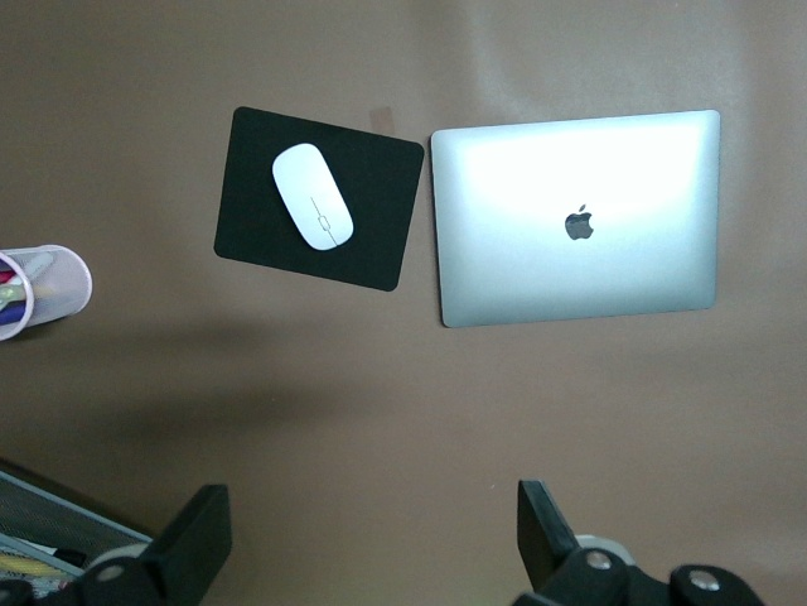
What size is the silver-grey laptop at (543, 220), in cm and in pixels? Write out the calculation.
Actual size ≈ 30.2 cm
Opposite edges: (437, 229), (717, 208)
Apparent size = √((717 - 437)² + (229 - 208)²) = 281 px
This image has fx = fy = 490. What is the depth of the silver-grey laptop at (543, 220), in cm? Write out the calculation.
Distance = focal length × actual size / apparent size = 490 × 30.2 / 281 = 52.7 cm
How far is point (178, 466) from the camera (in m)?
0.58
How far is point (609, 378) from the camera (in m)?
0.56
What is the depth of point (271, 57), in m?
0.50
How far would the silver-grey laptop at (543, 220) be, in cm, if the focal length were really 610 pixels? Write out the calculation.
Distance = focal length × actual size / apparent size = 610 × 30.2 / 281 = 65.6 cm
